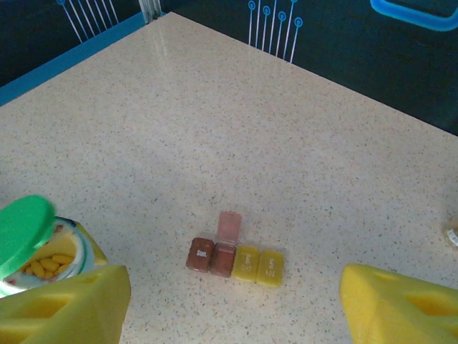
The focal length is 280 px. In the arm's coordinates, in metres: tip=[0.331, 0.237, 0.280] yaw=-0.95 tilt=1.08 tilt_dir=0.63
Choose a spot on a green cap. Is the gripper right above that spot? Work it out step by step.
Green cap: at (27, 218)
Where the gripper would land: below the picture
Offset right in the picture ≈ -0.093 m
Offset up in the picture ≈ 0.031 m
Picture right, in the arm's axes = (cos(yaw), sin(yaw)) = (cos(-0.95), sin(-0.95)) = (0.582, -0.813)
Picture up, in the arm's axes = (-sin(yaw), cos(yaw)) = (0.813, 0.582)
Move = offset right * picture right + offset up * picture up = -0.093 * (0.582, -0.813) + 0.031 * (0.813, 0.582) = (-0.029, 0.094) m
Target = tip + move = (0.331, 0.237) + (-0.029, 0.094) = (0.302, 0.331) m
Length of the move = sqrt((-0.029)^2 + 0.094^2) = 0.098 m
Lined up (within 0.02 m)? 0.098 >= 0.02, so no
